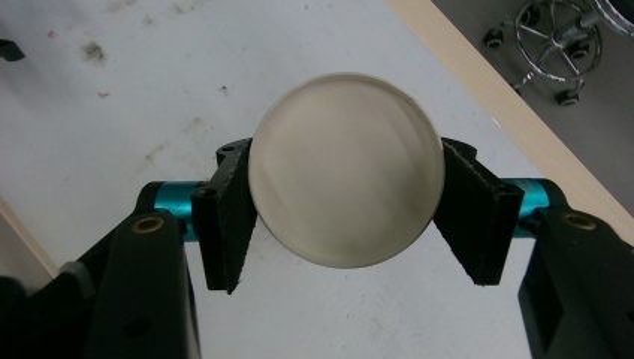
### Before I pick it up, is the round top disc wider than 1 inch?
Yes

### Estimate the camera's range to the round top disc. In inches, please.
3.9

